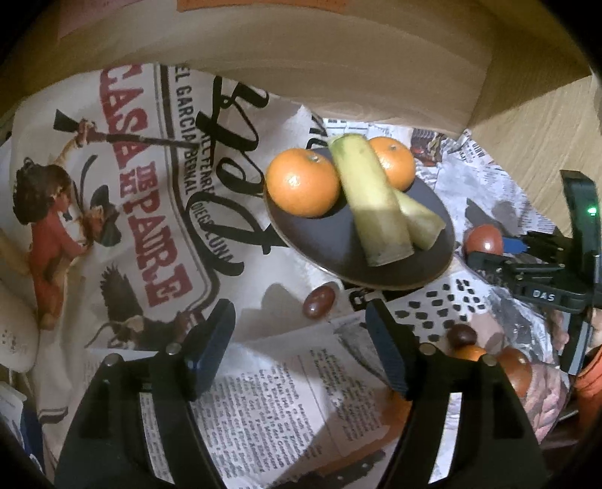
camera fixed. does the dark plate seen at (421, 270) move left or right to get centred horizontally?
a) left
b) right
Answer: a
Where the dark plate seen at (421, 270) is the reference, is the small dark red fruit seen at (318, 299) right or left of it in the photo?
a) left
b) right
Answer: a
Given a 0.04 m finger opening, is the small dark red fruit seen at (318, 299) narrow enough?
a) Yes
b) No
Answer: a
